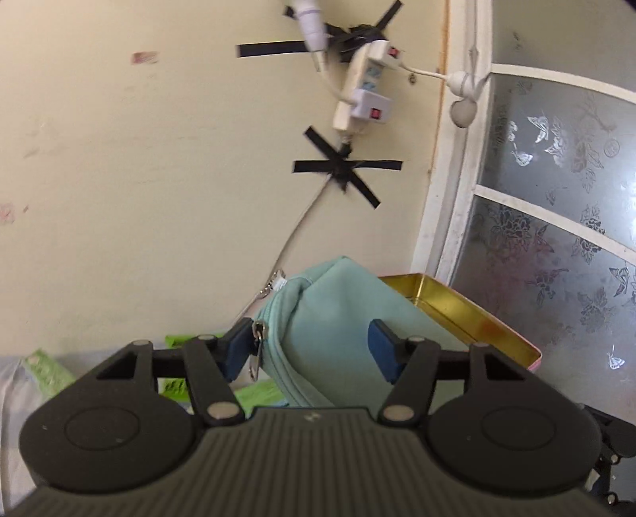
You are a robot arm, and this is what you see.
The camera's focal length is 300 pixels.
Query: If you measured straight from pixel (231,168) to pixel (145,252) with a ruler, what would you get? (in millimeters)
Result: 159
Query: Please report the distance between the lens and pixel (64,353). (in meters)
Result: 0.31
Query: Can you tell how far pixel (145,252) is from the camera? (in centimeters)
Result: 35
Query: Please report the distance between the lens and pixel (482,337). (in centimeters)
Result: 43
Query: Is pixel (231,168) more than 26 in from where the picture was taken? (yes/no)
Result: no
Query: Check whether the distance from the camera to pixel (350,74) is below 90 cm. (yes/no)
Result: yes
